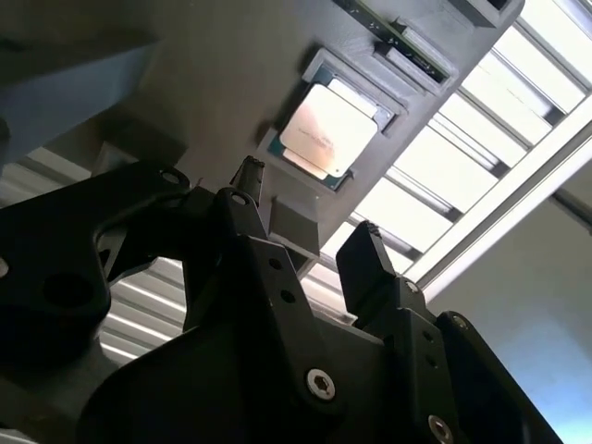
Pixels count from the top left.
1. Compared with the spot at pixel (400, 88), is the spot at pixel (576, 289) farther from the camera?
Yep.
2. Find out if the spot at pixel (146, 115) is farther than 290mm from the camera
Nope.
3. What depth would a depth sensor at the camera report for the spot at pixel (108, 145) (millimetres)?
172
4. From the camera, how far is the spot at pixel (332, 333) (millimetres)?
85
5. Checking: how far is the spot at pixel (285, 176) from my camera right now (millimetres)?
223
